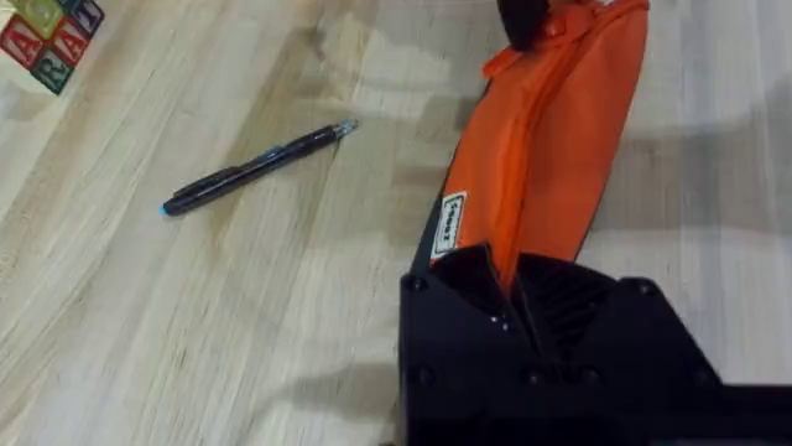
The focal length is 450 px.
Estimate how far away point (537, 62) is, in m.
0.21
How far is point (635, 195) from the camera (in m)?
0.29
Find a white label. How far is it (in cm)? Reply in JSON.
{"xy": [448, 226], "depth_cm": 22.3}
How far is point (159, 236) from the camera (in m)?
0.31
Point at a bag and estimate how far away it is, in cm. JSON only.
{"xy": [563, 149], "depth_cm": 21.5}
